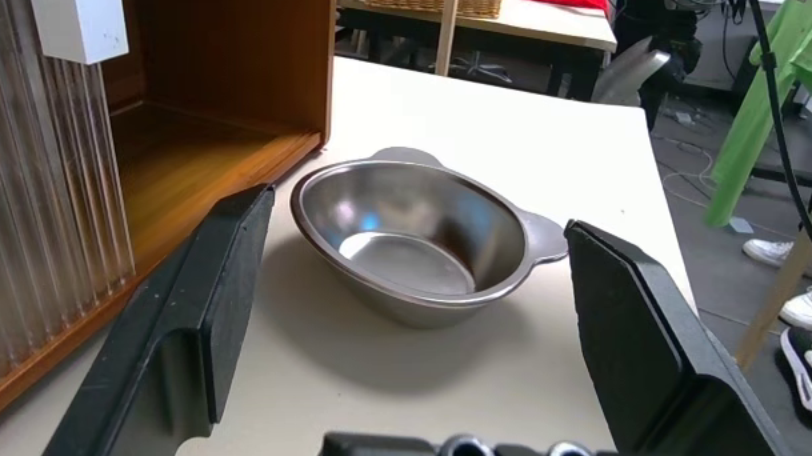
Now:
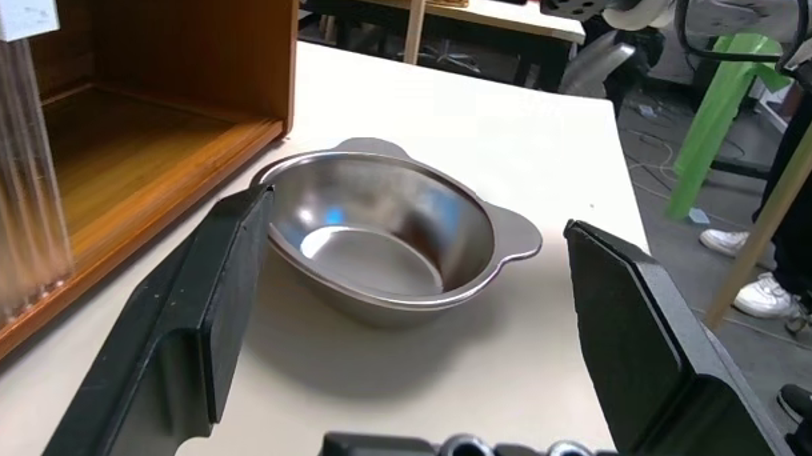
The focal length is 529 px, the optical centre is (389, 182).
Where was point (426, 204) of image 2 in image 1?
[458, 210]
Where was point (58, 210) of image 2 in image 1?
[122, 214]
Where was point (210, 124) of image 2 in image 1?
[252, 136]
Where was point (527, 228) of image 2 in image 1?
[557, 232]
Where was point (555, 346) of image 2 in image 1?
hidden
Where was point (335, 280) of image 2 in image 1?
[373, 280]
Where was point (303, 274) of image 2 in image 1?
[343, 274]
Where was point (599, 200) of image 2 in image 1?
[630, 206]
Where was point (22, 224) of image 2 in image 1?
[92, 227]
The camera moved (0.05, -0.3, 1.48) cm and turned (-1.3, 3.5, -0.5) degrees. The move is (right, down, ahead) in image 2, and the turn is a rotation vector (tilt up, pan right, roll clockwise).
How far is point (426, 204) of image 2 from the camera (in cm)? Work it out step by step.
Same point in image 1: (458, 210)
Lens distortion: small
With the camera's turn undone = (458, 210) rotated by (1.3, -3.5, 0.5) degrees = (425, 198)
Shift in y = 198 - 204 = -6 px, too small to triangulate
Estimated depth ≈ 31.7 cm
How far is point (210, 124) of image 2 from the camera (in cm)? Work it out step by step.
Same point in image 1: (252, 136)
Lens distortion: small
With the camera's turn undone = (252, 136) rotated by (1.3, -3.5, 0.5) degrees = (217, 122)
Shift in x = 217 - 210 = 7 px, too small to triangulate
Estimated depth ≈ 37.6 cm
